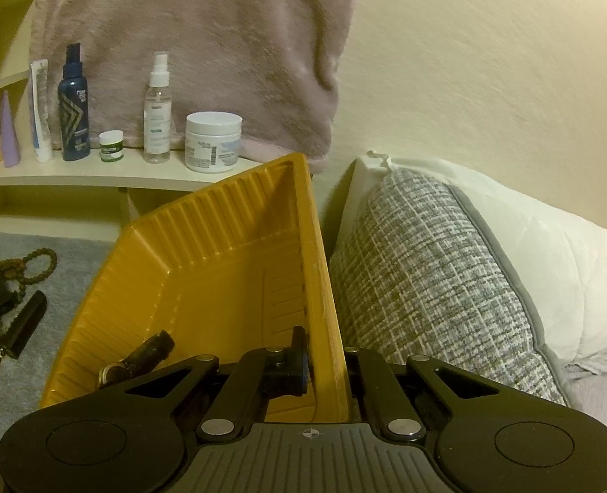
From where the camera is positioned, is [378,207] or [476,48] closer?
[378,207]

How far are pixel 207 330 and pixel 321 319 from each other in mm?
136

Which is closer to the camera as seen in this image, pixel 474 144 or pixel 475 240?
pixel 475 240

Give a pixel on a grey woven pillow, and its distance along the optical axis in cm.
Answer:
[430,271], 22.0 cm

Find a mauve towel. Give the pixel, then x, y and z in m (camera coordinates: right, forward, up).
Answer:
[209,50], at (-0.105, 0.292, 0.219)

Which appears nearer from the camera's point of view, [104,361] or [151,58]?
[104,361]

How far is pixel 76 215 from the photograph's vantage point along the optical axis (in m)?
0.377

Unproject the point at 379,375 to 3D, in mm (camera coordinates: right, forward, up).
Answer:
(19, 74, -33)

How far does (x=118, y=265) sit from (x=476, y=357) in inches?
10.93

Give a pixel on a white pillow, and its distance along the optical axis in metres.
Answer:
[567,271], 0.332 metres

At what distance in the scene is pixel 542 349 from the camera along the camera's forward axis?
0.538ft

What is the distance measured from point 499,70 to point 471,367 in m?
0.429

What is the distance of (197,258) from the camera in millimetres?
283

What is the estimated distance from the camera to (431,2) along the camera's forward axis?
0.981 feet

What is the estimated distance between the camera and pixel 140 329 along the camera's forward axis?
22.8 cm

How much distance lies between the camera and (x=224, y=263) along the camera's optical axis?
0.269m

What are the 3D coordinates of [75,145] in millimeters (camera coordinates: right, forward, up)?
(-279, 299, 125)

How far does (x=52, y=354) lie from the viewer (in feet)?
0.664

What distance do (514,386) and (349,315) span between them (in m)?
0.155

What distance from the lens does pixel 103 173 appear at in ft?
0.958
